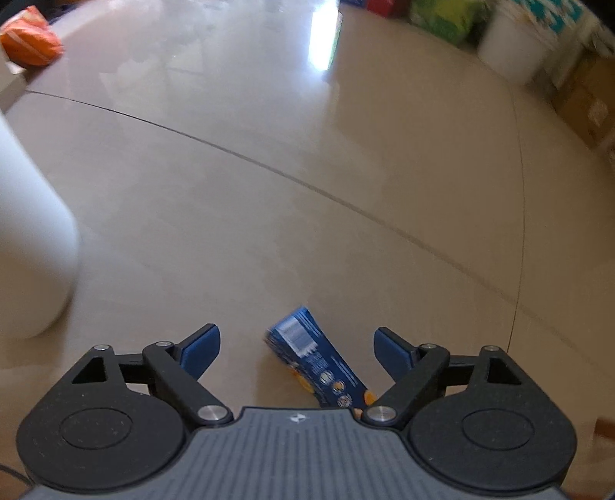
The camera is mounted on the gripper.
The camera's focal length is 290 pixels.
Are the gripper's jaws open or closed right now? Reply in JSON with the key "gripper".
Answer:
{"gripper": "open"}
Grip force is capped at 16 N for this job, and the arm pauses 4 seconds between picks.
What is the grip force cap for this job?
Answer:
16 N
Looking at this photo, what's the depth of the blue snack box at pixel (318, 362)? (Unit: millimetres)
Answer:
228
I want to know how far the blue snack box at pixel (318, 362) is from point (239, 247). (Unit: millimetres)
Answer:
151
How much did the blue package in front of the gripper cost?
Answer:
I can't tell its price from the photo.
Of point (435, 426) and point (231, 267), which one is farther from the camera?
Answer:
point (231, 267)
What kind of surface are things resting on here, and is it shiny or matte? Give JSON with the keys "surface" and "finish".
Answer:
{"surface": "light-coloured floor", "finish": "shiny"}
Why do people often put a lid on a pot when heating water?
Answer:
A lid keeps heat and steam in, so the water boils sooner.
